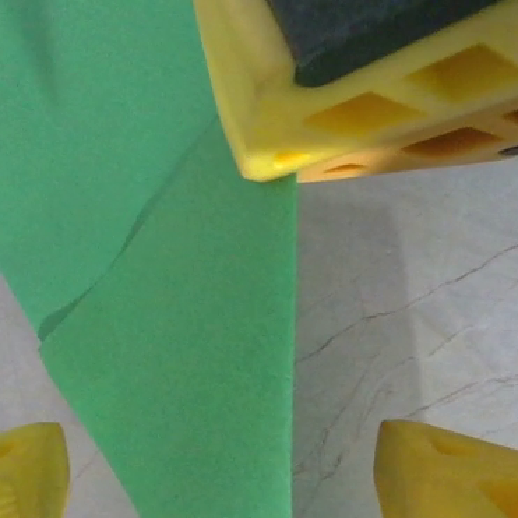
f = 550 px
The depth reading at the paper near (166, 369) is 11.9 cm.
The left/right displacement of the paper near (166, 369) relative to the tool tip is 1.1 cm to the left.
